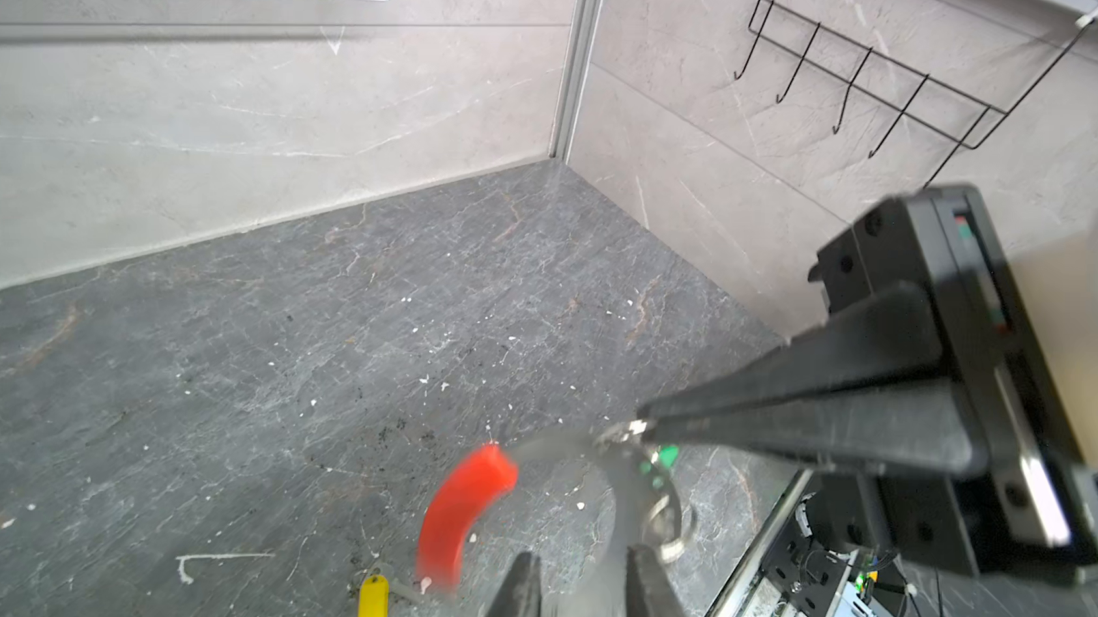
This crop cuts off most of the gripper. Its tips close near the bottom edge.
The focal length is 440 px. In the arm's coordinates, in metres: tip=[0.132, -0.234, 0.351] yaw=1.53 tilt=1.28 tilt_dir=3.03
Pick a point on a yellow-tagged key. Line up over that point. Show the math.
Yellow-tagged key: at (372, 608)
Spot straight below the gripper: below the image
Gap right in the image ≈ -0.096 m
Gap up in the image ≈ 0.079 m
Image right, in the arm's axes = (cos(yaw), sin(yaw)) = (cos(1.53), sin(1.53)) = (0.041, 0.999)
Image up, in the arm's axes = (-sin(yaw), cos(yaw)) = (-0.999, 0.041)
Move = gap right × image right + gap up × image up = -0.096 × (0.041, 0.999) + 0.079 × (-0.999, 0.041) = (-0.083, -0.093) m
Goal = tip + move = (0.132, -0.234) + (-0.083, -0.093) = (0.049, -0.327) m
Length of the move = √((-0.083)² + (-0.093)²) = 0.125 m
Lined up before the move (within 0.02 m)? 0.125 ≥ 0.02, so no
